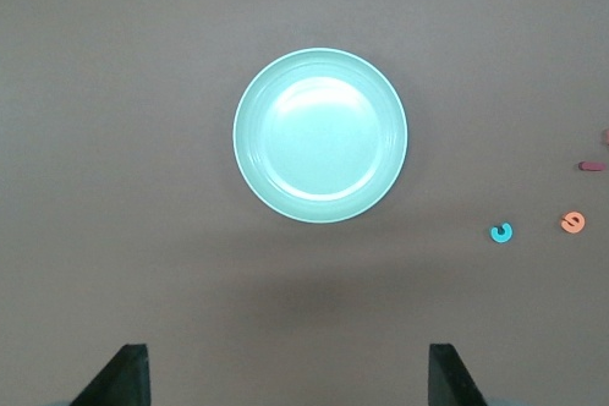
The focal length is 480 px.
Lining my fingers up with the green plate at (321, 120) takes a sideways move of 1.0 centimeters to the right.
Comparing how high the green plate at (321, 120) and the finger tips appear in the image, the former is higher.
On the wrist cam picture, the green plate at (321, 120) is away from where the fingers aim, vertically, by 9.2 centimeters up.
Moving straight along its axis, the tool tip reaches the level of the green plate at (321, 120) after 39.5 centimeters.
